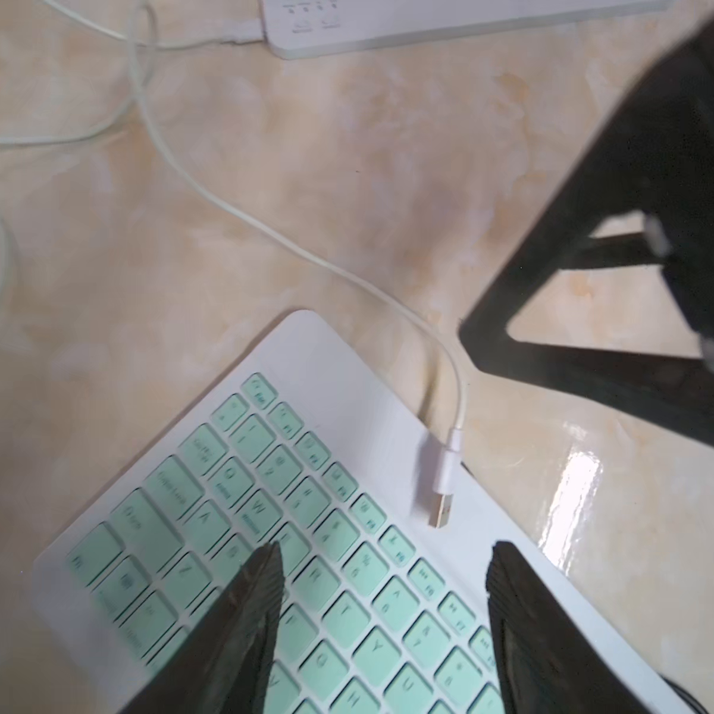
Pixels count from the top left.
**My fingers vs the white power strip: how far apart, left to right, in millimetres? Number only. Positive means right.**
-38

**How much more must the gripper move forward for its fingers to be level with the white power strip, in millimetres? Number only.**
203

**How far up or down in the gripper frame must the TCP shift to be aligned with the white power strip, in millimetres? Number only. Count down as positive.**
-133

